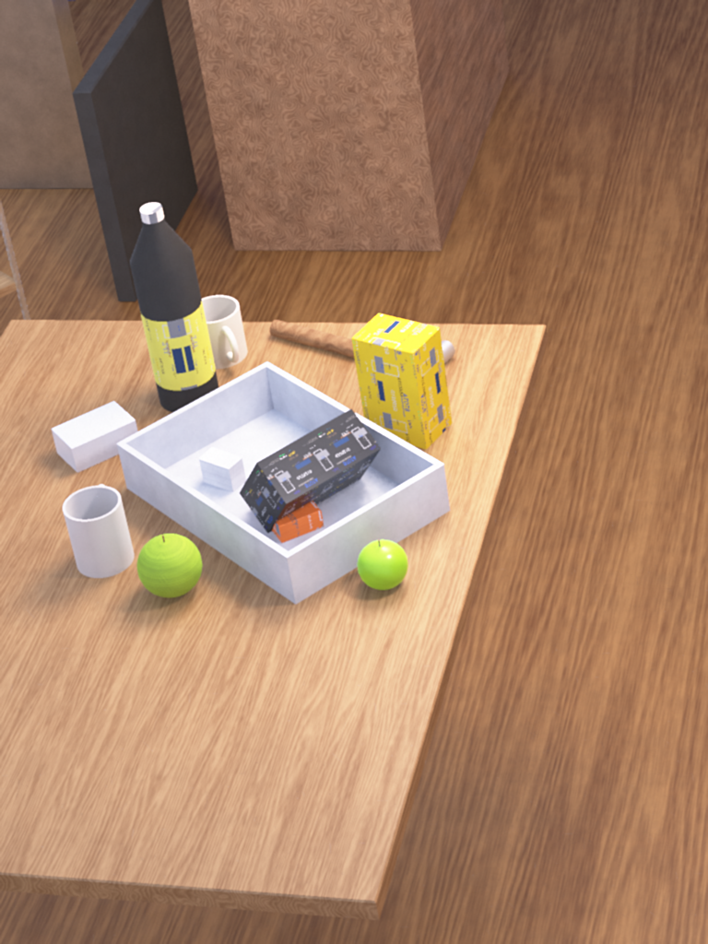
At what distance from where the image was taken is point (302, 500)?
3.013m

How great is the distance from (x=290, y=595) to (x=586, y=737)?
103.6 centimetres

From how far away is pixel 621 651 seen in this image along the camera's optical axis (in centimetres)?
397.7

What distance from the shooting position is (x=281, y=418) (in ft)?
10.739

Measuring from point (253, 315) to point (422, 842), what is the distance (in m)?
1.689

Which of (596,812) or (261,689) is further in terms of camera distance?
(596,812)

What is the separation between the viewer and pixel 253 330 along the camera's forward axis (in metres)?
3.481

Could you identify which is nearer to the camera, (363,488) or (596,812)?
(363,488)

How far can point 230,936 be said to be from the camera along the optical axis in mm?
3556

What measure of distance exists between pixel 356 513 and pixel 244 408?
38.1 cm

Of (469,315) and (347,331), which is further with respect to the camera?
(469,315)

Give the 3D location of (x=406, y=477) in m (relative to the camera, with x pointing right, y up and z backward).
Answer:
(0.069, -0.008, -3.084)

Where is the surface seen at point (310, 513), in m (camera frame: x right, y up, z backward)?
(-0.057, -0.055, -3.030)

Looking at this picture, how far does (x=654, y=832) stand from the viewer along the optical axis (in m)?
3.615

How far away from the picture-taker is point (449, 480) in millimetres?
3102

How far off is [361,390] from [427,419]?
0.330 feet

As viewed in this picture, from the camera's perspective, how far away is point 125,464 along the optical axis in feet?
10.342
